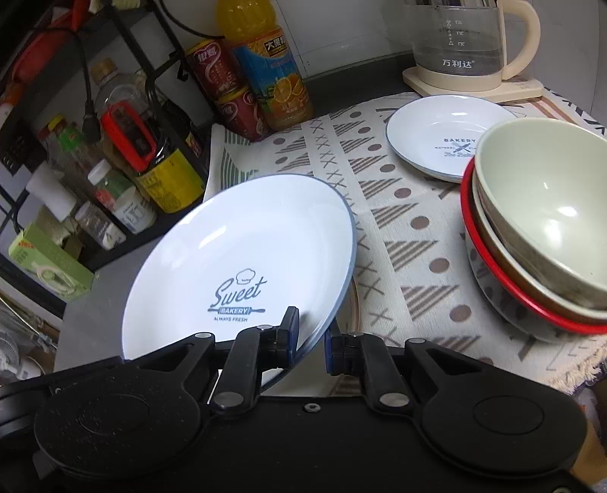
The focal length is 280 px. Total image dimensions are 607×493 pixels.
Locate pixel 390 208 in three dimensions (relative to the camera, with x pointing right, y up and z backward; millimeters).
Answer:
(77, 42, -268)

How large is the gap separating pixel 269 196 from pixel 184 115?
28.6 cm

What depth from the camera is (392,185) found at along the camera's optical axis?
28.7cm

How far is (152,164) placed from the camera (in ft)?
0.974

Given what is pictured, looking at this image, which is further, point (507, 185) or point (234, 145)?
point (234, 145)

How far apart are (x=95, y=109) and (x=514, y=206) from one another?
42.7 cm

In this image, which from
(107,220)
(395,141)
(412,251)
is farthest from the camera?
(107,220)

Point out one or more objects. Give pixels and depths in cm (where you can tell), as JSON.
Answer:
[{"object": "orange juice bottle", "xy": [269, 65], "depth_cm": 33.2}, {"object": "patterned cloth", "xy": [398, 235], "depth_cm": 24.7}, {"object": "glass kettle", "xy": [467, 42]}]

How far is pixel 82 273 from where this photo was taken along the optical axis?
0.377 meters

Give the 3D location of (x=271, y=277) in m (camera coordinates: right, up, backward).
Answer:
(-0.028, -0.018, -0.193)

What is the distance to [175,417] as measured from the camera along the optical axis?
46mm

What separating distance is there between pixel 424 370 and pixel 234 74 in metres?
0.452

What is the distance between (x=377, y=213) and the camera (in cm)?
26.9

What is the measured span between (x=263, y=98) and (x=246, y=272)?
0.302 meters

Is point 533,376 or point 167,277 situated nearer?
point 533,376

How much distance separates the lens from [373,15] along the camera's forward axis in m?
0.354

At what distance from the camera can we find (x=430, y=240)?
0.235m

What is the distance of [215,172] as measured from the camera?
0.333 metres
